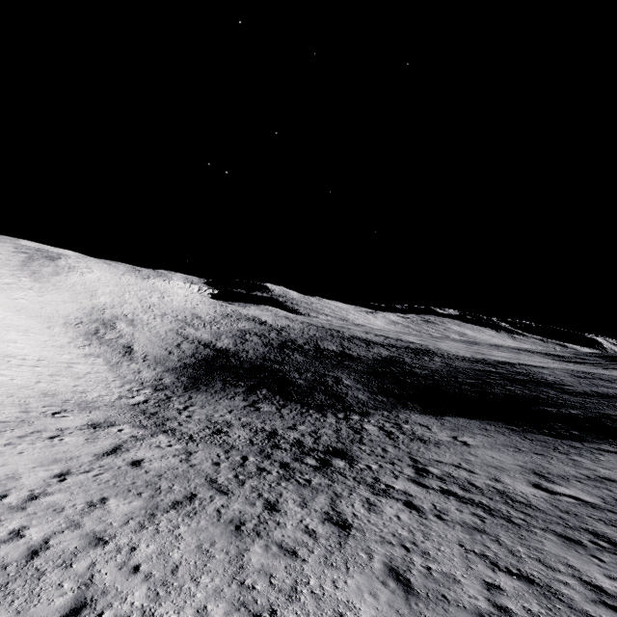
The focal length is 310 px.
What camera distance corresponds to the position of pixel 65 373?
31.7m

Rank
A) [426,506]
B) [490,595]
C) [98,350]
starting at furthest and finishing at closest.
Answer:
[98,350] → [426,506] → [490,595]

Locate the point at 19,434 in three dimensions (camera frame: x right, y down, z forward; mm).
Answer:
(-13279, 5786, 14188)

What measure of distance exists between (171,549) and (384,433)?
720 inches

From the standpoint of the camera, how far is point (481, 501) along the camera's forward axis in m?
11.2

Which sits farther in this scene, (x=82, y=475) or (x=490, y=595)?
(x=82, y=475)

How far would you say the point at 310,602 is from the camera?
18.0ft

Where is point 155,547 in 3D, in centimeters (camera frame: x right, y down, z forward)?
(-334, 521, 673)

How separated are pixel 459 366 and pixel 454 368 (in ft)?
8.53

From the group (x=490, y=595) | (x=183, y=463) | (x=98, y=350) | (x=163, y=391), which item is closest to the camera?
(x=490, y=595)

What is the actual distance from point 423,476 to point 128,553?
11.8 metres

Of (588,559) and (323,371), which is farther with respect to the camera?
(323,371)

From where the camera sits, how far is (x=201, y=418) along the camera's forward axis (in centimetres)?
2425

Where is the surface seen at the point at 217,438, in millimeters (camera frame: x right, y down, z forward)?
(-5546, 7894, 18781)

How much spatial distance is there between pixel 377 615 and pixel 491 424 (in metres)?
24.8

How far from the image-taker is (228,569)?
6.21 m

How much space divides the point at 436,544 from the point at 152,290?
278ft

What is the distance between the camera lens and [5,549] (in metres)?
6.00

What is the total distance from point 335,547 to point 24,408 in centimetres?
2219

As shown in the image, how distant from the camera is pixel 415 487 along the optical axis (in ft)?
40.5

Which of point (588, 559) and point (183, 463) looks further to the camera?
point (183, 463)

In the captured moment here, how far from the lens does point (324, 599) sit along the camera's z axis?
559 cm

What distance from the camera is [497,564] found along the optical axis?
23.8 feet
